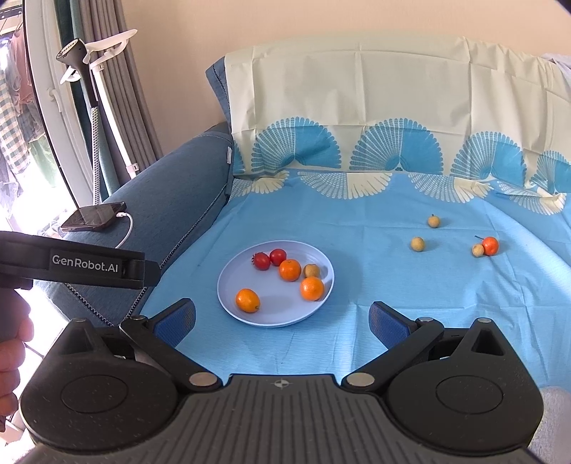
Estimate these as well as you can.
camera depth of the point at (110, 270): 12.8 centimeters
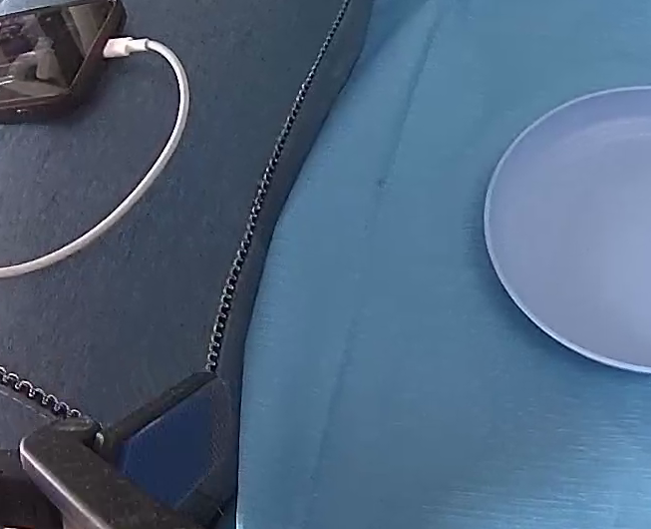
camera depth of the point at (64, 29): 35.4 centimeters
